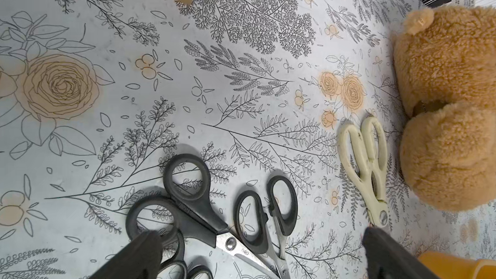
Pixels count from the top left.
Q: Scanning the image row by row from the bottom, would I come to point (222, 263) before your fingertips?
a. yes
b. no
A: a.
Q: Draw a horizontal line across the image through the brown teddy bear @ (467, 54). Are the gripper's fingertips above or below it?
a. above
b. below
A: b.
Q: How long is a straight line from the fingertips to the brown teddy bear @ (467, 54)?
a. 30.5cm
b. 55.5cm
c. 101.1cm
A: a.
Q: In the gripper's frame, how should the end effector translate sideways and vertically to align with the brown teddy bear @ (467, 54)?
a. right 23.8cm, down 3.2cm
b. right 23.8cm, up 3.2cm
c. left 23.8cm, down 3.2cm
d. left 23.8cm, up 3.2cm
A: b.
